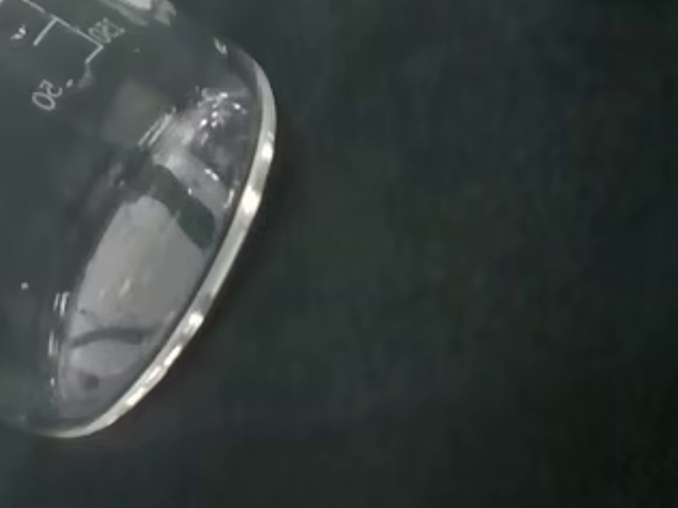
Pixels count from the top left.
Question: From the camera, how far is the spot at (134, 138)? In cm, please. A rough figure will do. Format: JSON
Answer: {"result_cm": 17}

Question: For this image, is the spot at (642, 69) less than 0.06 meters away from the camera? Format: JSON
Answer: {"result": false}

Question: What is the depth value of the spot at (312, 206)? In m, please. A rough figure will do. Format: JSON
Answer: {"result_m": 0.16}

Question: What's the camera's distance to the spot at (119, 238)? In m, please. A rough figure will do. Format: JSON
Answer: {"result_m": 0.17}

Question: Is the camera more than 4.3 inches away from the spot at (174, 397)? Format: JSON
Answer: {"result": true}

